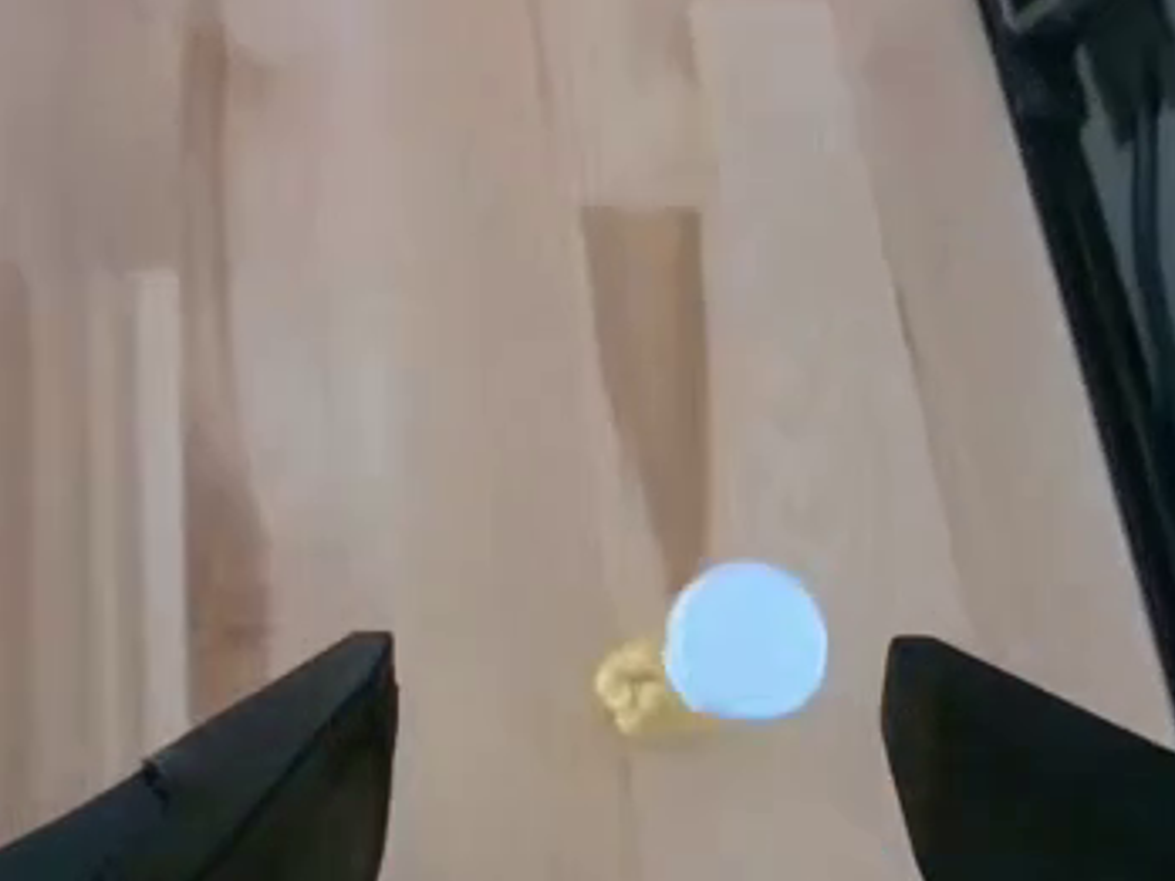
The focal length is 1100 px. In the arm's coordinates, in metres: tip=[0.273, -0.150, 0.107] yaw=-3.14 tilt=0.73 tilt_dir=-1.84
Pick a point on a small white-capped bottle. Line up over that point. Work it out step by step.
Small white-capped bottle: at (737, 649)
Where the gripper would land: (475, 797)
Offset right in the picture ≈ 0.032 m
Offset up in the picture ≈ 0.018 m
Picture right, in the arm's axes = (cos(yaw), sin(yaw)) = (cos(-3.14), sin(-3.14)) = (-1.000, -0.002)
Picture up, in the arm's axes = (-sin(yaw), cos(yaw)) = (0.002, -1.000)
Move = offset right · picture right + offset up · picture up = 0.032 · (-1.000, -0.002) + 0.018 · (0.002, -1.000) = (-0.032, -0.018) m
New position = tip + move = (0.273, -0.150) + (-0.032, -0.018) = (0.241, -0.168) m
Distance to move = √((-0.032)² + (-0.018)²) = 0.037 m
Lined up before the move (within 0.02 m)? 0.037 ≥ 0.02, so no
